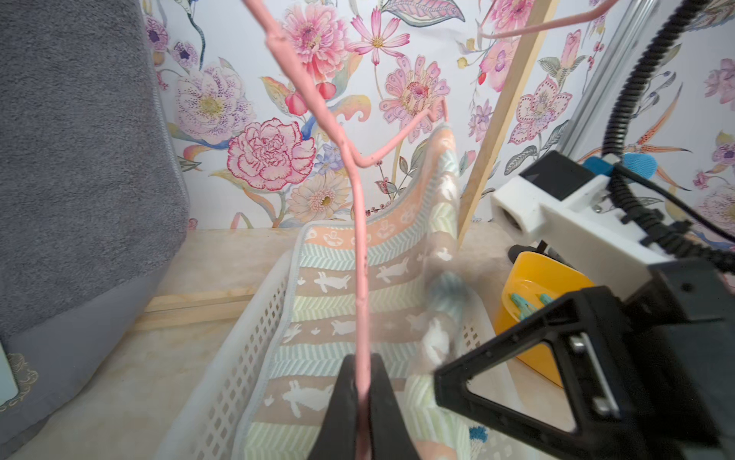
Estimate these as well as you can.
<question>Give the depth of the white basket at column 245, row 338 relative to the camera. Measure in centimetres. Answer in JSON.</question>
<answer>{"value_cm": 23.6}</answer>
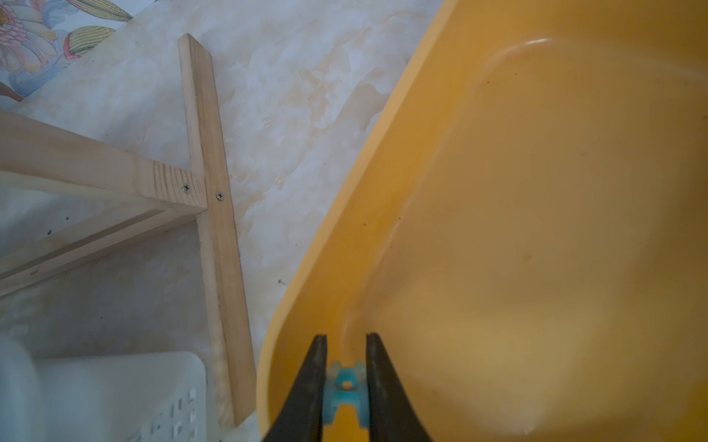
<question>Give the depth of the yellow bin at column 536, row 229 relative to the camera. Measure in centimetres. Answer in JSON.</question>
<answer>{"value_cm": 12.7}</answer>
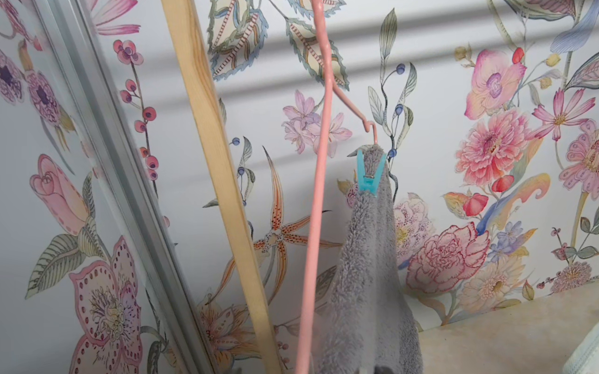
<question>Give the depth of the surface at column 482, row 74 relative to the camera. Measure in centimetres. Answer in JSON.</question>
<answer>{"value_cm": 43.6}</answer>
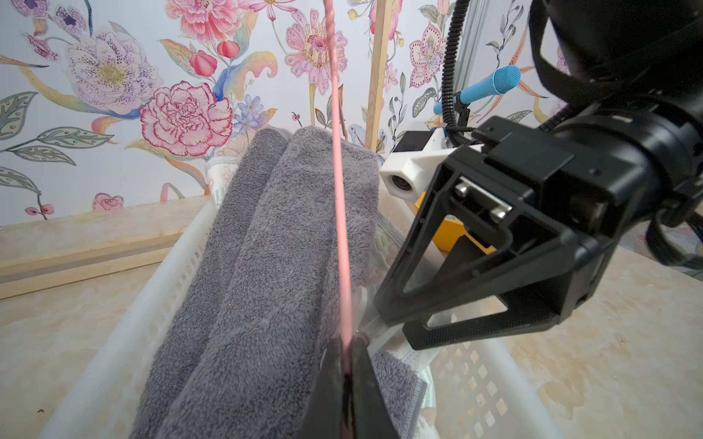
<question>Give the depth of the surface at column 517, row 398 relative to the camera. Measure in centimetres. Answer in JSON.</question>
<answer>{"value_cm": 15.0}</answer>
